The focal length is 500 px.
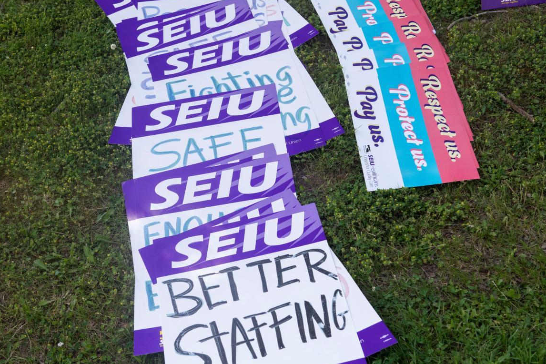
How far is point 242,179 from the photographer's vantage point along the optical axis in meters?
2.95

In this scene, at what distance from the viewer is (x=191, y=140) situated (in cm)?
318

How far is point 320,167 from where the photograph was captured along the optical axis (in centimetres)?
316

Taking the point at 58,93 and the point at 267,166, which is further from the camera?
the point at 58,93

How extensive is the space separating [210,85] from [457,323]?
7.17 feet

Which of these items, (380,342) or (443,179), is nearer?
(380,342)

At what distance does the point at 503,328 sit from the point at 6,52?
13.3 feet

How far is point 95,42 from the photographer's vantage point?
398 cm

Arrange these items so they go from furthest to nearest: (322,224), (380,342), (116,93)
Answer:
(116,93), (322,224), (380,342)

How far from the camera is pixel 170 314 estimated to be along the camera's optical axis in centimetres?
253

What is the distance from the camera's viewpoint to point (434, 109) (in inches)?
130

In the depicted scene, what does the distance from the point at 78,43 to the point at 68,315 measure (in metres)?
2.32

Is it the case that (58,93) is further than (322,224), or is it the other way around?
(58,93)

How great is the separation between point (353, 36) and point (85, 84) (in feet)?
6.66

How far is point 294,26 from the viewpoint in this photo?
3.84 metres

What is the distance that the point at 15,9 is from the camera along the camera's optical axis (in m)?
4.32

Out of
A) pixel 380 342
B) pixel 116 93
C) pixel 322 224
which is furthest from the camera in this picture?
pixel 116 93

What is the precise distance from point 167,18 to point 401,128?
6.60 ft

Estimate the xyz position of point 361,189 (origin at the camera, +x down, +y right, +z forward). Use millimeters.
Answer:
(47, 537, 3011)

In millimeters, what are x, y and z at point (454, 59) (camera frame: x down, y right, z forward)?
(-873, 1293, 3547)

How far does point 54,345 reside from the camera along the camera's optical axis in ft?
8.51

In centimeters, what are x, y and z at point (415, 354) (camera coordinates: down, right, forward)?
(82, 68, 238)

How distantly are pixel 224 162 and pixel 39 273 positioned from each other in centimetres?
124
